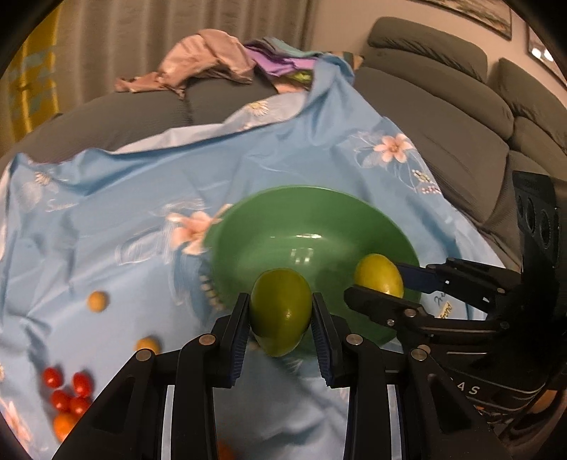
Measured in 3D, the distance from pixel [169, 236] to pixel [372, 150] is 56.0 cm.
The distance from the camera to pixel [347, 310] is 23.2 cm.
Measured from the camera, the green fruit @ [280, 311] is 9.6 cm away.
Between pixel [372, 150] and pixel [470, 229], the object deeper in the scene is pixel [372, 150].
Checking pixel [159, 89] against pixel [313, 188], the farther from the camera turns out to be pixel [159, 89].
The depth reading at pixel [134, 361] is 5.7 cm.
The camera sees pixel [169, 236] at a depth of 25.4 cm.
